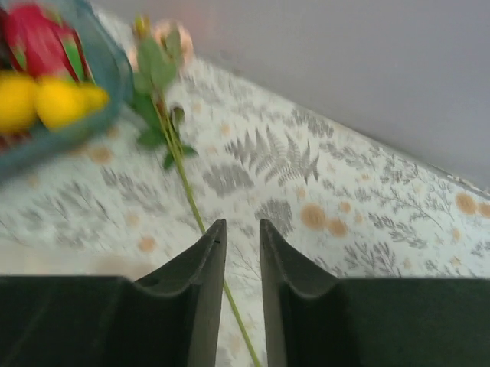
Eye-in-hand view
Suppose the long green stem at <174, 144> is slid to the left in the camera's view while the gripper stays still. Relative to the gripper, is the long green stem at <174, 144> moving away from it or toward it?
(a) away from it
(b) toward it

a

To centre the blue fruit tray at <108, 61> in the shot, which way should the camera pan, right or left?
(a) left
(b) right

a

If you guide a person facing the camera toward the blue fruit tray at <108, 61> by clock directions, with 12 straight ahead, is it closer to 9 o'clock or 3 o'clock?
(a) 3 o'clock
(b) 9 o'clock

a

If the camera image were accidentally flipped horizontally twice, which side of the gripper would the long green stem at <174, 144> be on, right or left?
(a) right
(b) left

b

